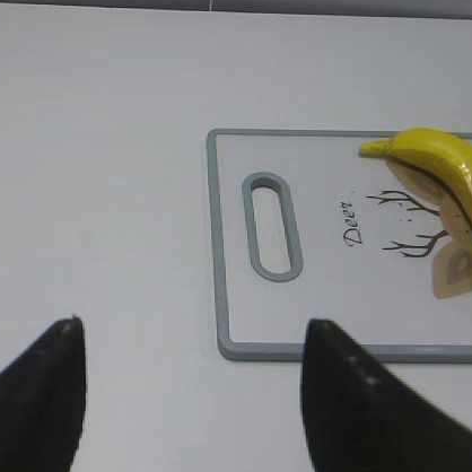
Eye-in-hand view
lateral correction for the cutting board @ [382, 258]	right
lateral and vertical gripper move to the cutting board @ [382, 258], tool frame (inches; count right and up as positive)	5.8, -4.3
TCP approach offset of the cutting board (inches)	11.3
